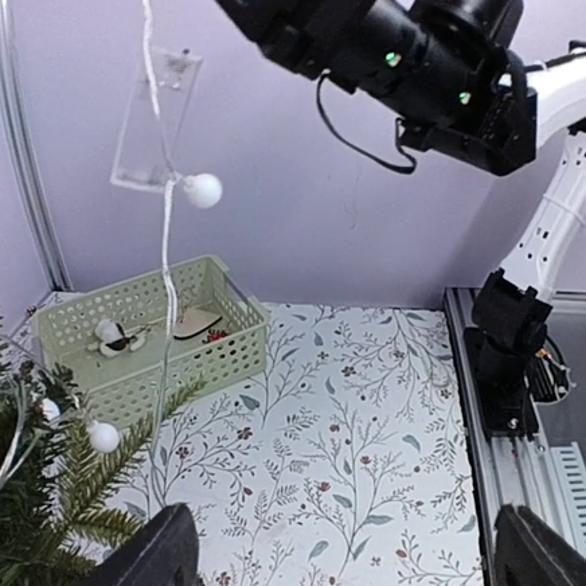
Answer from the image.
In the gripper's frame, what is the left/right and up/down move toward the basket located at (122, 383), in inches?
Left by 9.8in, then down by 7.8in.
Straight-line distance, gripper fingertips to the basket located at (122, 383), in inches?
~17.7in.
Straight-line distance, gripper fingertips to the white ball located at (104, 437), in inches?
~6.2in.
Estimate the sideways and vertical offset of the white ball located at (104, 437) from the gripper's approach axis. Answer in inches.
Left by 4.6in, then down by 2.3in.
